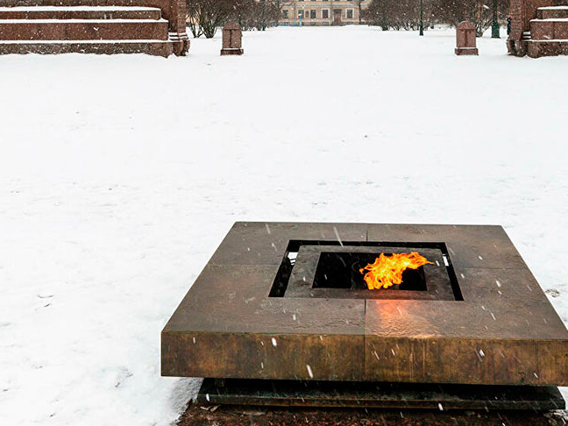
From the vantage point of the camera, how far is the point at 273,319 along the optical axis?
2.98m

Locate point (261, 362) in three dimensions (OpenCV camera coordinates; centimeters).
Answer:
(-8, 56, 287)

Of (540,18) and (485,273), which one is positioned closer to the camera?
(485,273)

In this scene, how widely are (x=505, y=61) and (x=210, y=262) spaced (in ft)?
57.0

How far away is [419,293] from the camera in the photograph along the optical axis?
329cm

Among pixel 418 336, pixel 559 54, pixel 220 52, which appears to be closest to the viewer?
pixel 418 336

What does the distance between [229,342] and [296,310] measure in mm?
334

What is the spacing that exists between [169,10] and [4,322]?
19.0m

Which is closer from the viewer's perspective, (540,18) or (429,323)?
(429,323)

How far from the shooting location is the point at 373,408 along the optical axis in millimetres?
2914

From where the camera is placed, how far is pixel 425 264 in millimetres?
3613

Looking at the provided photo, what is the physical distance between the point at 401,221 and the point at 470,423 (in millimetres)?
2951

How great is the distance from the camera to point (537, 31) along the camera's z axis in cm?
1995

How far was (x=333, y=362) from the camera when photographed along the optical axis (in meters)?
2.82

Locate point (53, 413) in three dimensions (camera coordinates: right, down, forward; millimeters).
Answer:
(-891, 783, 3049)

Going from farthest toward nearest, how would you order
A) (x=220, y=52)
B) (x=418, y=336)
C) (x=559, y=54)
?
1. (x=220, y=52)
2. (x=559, y=54)
3. (x=418, y=336)

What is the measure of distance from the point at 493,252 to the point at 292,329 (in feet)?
4.77

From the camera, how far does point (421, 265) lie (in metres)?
3.58

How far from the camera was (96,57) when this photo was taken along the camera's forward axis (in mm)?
20813

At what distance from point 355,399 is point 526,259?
7.47 feet

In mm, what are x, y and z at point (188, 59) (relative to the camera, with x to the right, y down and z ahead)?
(-2621, -4288, 21549)

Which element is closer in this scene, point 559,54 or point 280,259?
point 280,259

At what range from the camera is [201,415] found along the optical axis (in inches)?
117
